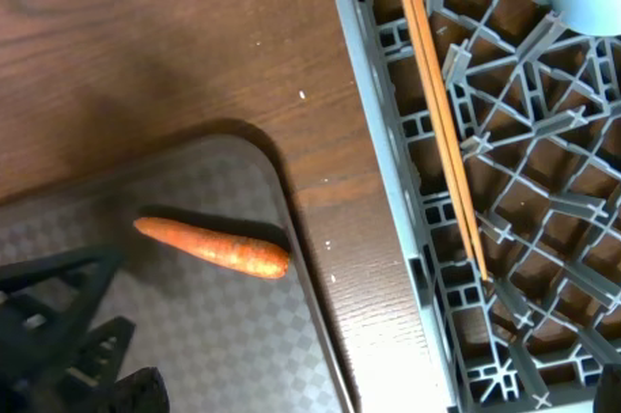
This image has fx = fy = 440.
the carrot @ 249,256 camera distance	0.348 m
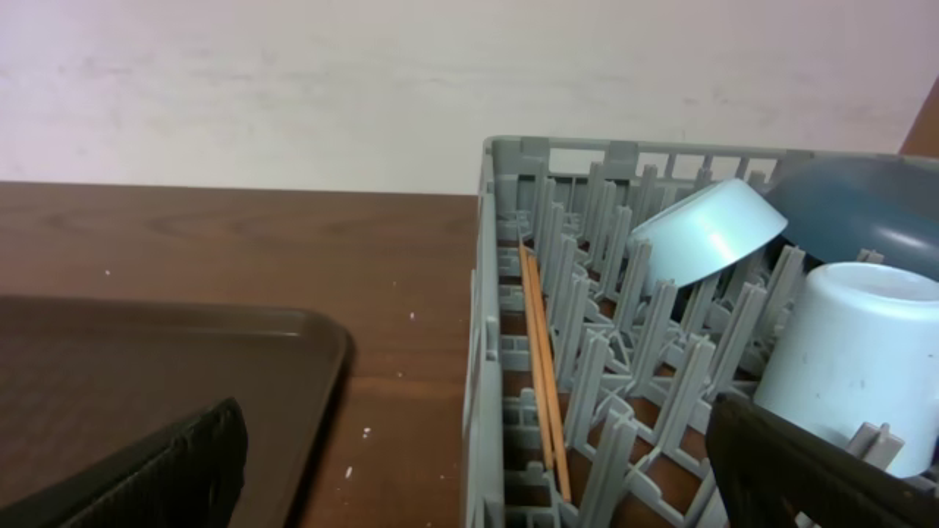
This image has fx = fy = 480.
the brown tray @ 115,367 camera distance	0.332 m
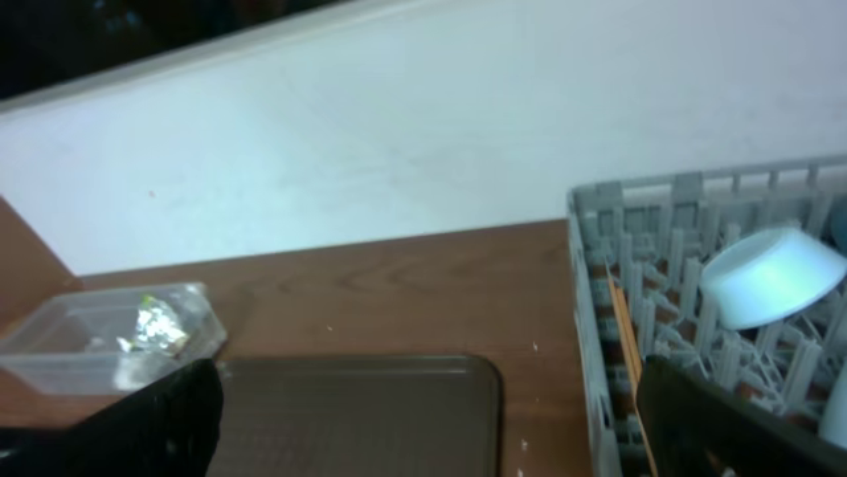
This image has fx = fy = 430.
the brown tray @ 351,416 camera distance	0.493 m
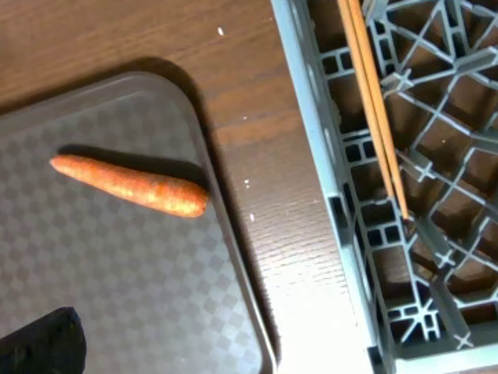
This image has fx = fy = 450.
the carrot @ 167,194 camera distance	0.348 m
